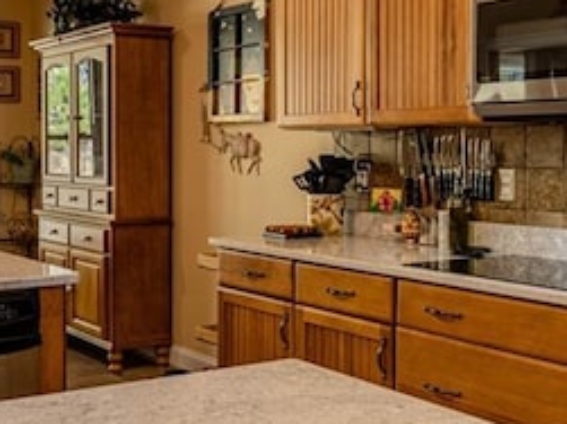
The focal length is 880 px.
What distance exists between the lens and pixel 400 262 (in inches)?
118

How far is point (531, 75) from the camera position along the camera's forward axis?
279cm

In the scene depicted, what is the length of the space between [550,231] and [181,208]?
2330 millimetres

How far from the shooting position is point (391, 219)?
3.67m

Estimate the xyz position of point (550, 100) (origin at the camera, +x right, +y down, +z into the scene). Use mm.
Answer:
(767, -334, 2742)

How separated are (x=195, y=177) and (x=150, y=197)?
0.98ft

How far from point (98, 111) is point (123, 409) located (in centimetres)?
383

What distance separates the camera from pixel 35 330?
2.56 m

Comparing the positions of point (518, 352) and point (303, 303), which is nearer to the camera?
point (518, 352)

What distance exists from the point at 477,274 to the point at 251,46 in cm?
203

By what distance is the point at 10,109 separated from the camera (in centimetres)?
642

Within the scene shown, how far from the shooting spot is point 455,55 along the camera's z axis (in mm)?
3081

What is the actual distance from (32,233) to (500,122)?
14.4ft

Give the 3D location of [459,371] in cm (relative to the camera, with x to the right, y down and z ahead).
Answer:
(50, 46, 274)

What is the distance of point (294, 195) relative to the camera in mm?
4253

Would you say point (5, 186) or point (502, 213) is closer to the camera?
point (502, 213)

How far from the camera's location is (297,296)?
3.30m

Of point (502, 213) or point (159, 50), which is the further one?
point (159, 50)

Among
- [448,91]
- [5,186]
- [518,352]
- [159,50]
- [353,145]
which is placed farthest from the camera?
[5,186]

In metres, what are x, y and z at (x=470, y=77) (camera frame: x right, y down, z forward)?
(0.60, -0.44, 2.99)

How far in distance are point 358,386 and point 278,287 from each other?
1.84 metres

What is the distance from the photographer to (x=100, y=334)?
4910 millimetres

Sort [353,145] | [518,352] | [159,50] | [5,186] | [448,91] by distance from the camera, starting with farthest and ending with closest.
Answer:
[5,186]
[159,50]
[353,145]
[448,91]
[518,352]
